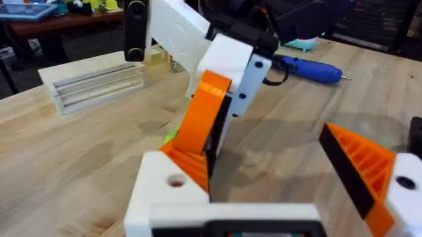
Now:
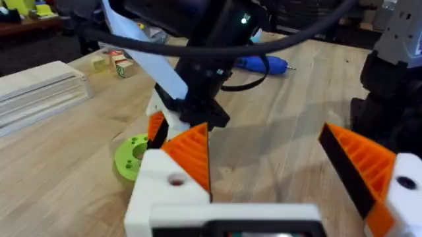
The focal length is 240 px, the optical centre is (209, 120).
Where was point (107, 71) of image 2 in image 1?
[162, 64]
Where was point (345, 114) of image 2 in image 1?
[403, 134]
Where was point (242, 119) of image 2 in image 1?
[287, 123]
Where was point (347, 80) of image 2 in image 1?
[410, 97]
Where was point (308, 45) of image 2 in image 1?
[368, 56]
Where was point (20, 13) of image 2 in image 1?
[92, 6]
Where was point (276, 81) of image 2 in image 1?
[328, 91]
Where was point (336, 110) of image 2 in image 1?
[392, 127]
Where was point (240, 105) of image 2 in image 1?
[286, 110]
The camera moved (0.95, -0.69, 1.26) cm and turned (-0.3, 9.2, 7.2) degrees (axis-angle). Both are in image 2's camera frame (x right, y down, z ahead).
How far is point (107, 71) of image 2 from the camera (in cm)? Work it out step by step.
Same point in image 1: (162, 64)
Lens distortion: small
Without the rotation = (162, 64) rotated by (0.3, -9.2, -7.2) degrees = (113, 69)
Shift in x = 113 - 107 = 6 px, too small to triangulate
Estimated depth ≈ 61.4 cm
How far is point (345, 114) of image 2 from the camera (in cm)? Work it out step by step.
Same point in image 1: (403, 134)
Lens distortion: small
Without the rotation = (403, 134) rotated by (0.3, -9.2, -7.2) degrees = (346, 112)
Shift in y = 112 - 114 = -2 px, too small to triangulate
Estimated depth ≈ 50.1 cm
